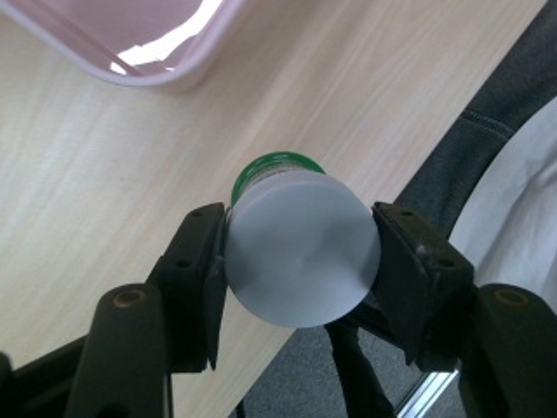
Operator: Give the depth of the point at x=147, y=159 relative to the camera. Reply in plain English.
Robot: The point at x=147, y=159 sits about 234 millimetres away.
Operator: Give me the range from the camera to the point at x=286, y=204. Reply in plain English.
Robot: Estimated at 91 millimetres.
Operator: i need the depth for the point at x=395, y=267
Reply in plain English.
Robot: The camera is 89 millimetres from the point at x=395, y=267.
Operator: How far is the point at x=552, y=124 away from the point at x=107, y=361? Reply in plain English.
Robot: Just about 394 millimetres.
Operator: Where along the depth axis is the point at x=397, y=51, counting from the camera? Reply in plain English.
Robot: It's 252 millimetres away.
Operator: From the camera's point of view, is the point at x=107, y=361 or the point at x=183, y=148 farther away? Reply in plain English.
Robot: The point at x=183, y=148 is farther.
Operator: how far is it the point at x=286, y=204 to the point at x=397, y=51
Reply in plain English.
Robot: I'd say 206 millimetres.
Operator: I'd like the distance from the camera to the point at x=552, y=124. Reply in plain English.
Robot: Looks like 333 millimetres.
